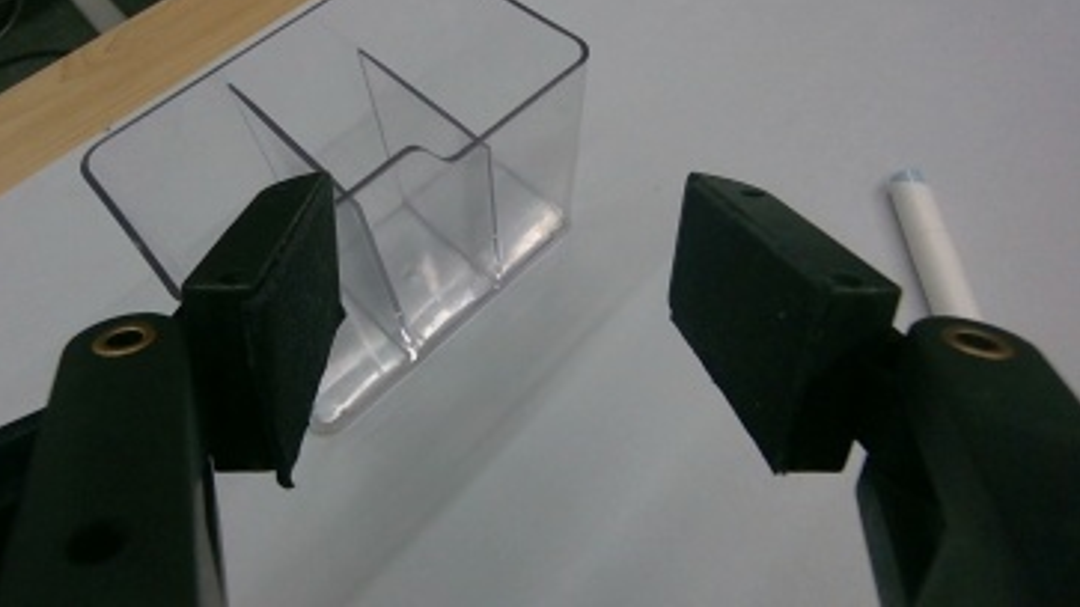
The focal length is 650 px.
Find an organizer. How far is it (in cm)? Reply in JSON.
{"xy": [412, 90], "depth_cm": 19.7}
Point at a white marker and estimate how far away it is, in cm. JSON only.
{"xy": [950, 296], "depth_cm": 21.6}
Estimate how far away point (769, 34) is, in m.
0.30
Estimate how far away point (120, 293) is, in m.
0.26
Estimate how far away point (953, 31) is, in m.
0.29
